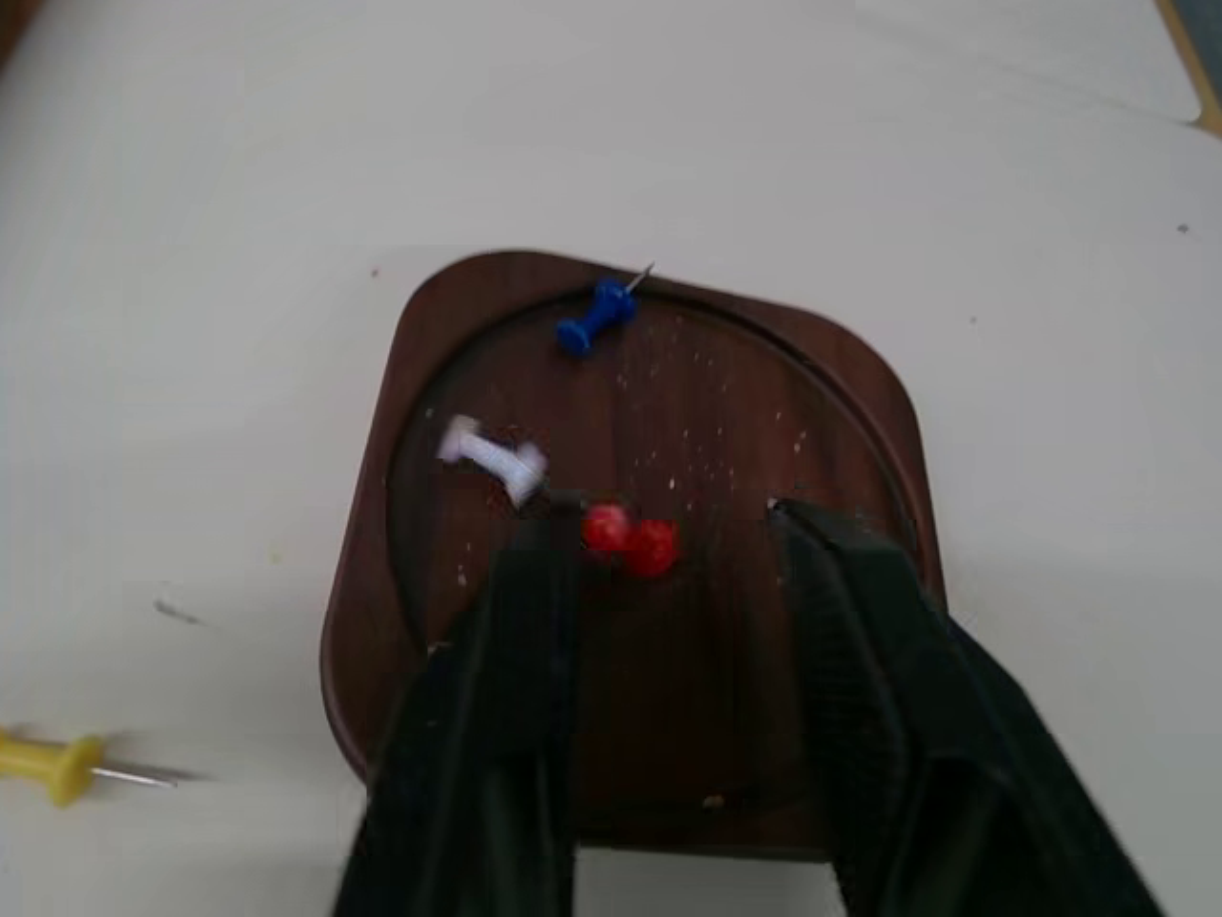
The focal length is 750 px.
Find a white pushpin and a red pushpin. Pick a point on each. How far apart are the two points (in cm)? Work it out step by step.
White pushpin: pixel (491, 461), depth ≈ 11.8 cm
Red pushpin: pixel (636, 543), depth ≈ 11.7 cm
Gap in the image plane ≈ 2.6 cm
Depth gap = 11.8 − 11.7 = 0.1 cm
Total distance = √(gap in the image plane² + depth gap²) = √(2.6² + 0.1²) = 2.6 cm
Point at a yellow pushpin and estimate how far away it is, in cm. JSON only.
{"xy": [58, 763], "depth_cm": 9.1}
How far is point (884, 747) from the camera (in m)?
0.06
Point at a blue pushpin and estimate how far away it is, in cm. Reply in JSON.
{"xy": [598, 319], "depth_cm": 13.6}
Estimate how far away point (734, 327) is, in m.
0.15
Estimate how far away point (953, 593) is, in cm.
13.8
